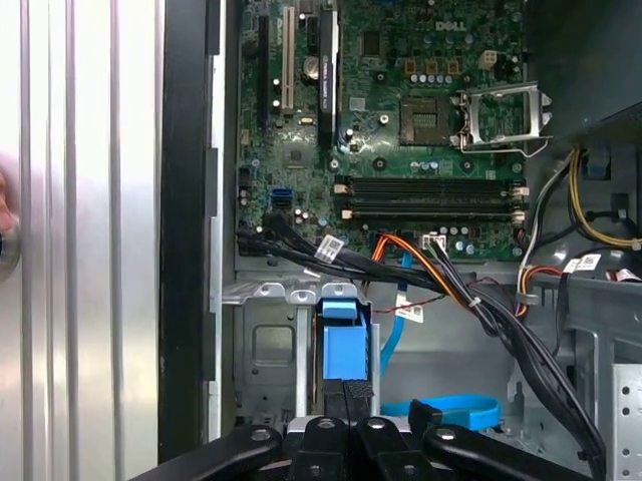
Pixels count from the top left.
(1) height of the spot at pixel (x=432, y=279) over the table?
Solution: It's 6cm up.
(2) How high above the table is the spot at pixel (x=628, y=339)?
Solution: It's 13cm up.
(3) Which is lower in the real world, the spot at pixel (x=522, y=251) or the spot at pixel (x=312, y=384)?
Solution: The spot at pixel (x=522, y=251) is lower.
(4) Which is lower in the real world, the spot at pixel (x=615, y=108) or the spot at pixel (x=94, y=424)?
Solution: It's the spot at pixel (x=94, y=424).
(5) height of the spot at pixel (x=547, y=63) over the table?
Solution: Its height is 3cm.
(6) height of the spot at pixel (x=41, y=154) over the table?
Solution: Its height is 0cm.
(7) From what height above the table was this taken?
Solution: The camera is at 35cm.
